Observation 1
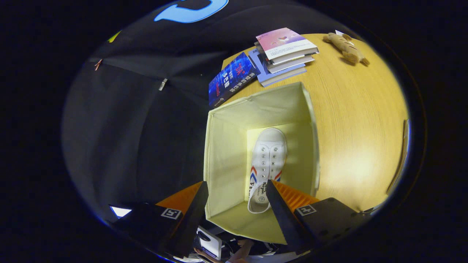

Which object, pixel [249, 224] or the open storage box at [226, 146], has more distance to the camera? The open storage box at [226, 146].
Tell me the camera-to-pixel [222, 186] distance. 10.3 inches.
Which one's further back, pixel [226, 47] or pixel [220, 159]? Pixel [226, 47].
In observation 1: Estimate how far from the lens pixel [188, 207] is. 3.1 inches.
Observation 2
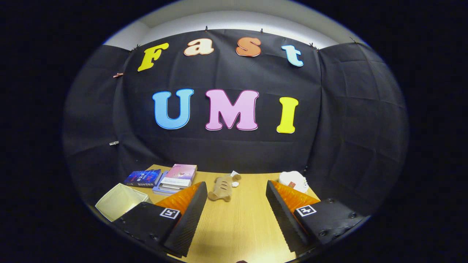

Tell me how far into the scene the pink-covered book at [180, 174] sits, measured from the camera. 23.3 inches.
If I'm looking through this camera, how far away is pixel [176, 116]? 30.4 inches.
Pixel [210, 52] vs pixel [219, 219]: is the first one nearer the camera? No.
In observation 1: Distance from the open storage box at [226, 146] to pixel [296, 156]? 7.1 inches.
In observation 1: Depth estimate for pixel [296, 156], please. 11.0 inches.
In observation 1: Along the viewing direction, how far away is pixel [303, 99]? 6.8 inches.
